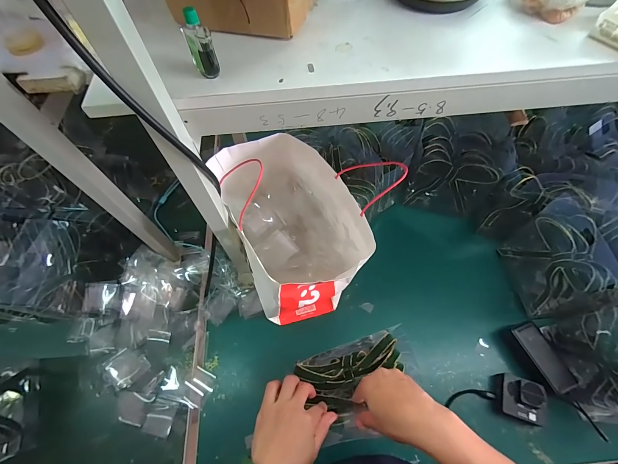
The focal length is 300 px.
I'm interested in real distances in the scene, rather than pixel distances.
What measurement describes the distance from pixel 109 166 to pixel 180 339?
0.450 m

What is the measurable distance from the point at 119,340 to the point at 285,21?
0.698 m

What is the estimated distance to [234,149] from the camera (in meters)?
0.626

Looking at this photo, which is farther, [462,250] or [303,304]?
[462,250]

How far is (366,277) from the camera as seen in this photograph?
2.322ft

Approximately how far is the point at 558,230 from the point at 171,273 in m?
0.863

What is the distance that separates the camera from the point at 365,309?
68.9 cm

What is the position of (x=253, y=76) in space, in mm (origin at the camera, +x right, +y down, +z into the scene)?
(-65, -183, 350)

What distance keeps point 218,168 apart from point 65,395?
581mm

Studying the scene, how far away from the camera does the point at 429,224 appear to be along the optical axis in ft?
2.595

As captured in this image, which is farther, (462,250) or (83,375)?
(462,250)

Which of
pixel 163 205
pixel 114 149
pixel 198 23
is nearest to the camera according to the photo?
pixel 198 23

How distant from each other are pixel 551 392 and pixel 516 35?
24.41 inches

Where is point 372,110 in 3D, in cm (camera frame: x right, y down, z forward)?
(7.9, -15.0, 37.0)

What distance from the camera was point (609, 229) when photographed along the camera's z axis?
0.600 metres

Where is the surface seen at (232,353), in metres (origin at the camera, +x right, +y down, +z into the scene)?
(-0.168, 0.266, 0.649)

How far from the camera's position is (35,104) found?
0.401m

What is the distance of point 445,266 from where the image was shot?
728mm

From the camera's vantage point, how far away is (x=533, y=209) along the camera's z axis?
2.365ft

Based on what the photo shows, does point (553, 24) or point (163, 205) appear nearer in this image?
point (553, 24)

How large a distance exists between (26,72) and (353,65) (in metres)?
0.393

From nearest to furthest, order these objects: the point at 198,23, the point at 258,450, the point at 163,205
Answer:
the point at 198,23
the point at 258,450
the point at 163,205

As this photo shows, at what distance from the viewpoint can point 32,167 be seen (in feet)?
1.811
